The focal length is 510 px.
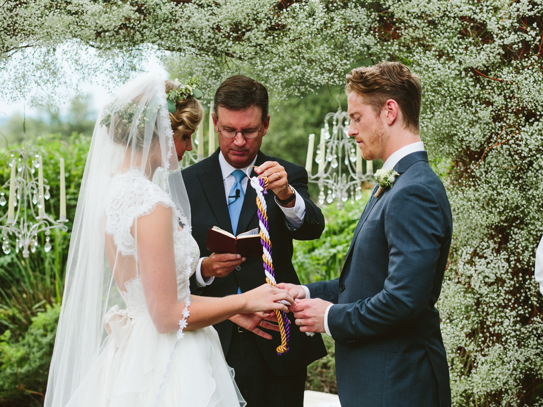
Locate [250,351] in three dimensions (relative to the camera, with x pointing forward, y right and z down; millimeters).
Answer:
(2875, -117, 834)

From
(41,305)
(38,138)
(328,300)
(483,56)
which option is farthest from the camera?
(38,138)

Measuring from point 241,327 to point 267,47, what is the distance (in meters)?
1.96

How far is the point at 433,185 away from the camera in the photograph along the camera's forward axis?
2.16 meters

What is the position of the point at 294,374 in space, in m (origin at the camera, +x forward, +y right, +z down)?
(2.94, 0.13, 0.98)

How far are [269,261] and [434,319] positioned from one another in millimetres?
789

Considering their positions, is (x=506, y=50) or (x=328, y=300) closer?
(x=328, y=300)

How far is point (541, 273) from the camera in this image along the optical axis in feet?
10.1

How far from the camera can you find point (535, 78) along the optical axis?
334 centimetres

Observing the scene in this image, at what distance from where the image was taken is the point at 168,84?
2466 millimetres

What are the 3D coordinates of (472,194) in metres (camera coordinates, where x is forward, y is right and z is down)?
(3.56, 1.39, -0.06)

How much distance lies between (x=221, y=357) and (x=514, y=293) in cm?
223

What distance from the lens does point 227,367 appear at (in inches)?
97.8

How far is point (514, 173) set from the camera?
3.49 m

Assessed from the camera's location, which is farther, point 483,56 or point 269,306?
point 483,56

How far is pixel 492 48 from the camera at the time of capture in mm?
3424

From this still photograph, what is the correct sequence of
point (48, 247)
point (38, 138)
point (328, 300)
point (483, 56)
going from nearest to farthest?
point (328, 300) → point (483, 56) → point (48, 247) → point (38, 138)

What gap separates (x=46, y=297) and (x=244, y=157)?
4275 millimetres

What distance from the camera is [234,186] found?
3.11 m

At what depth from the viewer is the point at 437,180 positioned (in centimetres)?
219

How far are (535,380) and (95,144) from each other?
127 inches

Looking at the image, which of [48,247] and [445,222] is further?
[48,247]

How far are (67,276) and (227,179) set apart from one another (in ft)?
3.60
